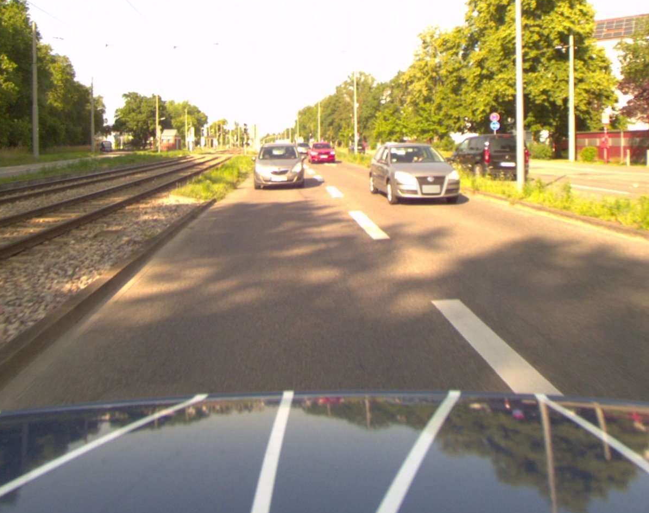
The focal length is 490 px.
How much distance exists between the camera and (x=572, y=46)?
36.4 m

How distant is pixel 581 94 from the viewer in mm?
37338

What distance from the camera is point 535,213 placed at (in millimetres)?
10519

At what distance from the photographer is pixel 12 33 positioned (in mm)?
46624

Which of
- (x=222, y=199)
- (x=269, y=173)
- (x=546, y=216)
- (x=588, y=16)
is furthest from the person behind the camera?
(x=588, y=16)

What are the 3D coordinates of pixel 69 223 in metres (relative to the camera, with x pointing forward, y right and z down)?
(9.86, -5.25, -0.66)

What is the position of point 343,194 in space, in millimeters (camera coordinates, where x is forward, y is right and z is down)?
(15588, 563, -1991)

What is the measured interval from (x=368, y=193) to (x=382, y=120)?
65.5 metres

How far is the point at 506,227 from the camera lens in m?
9.69

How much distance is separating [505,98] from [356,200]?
1191 inches

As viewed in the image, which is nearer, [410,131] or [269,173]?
[269,173]

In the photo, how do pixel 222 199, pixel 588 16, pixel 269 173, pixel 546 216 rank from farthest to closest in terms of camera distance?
pixel 588 16, pixel 269 173, pixel 222 199, pixel 546 216

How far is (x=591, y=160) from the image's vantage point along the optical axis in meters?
32.9

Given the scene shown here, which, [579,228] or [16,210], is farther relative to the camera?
[16,210]

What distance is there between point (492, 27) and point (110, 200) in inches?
1920

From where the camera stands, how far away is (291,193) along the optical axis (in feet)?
54.4

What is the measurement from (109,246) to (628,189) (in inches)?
708

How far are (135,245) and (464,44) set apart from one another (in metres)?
54.1

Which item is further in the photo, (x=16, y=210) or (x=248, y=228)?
(x=16, y=210)

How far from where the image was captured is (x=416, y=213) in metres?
11.5

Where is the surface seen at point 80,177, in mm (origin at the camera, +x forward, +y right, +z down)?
(21832, -11352, -3575)

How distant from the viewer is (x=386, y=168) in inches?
512

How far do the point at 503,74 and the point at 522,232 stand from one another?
131 ft
